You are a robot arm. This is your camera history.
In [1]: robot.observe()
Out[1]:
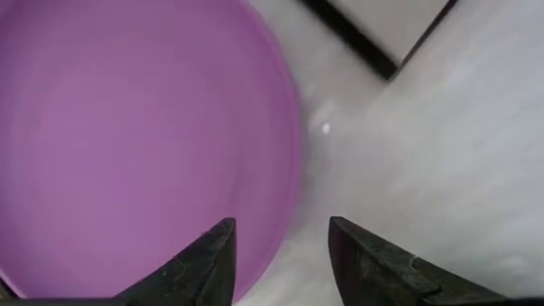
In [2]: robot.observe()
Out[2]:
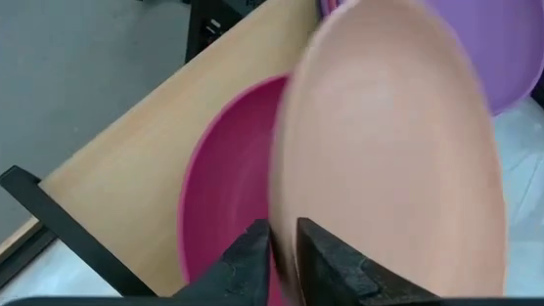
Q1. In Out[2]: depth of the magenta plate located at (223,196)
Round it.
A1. 23 centimeters

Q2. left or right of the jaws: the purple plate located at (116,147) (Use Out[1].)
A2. Left

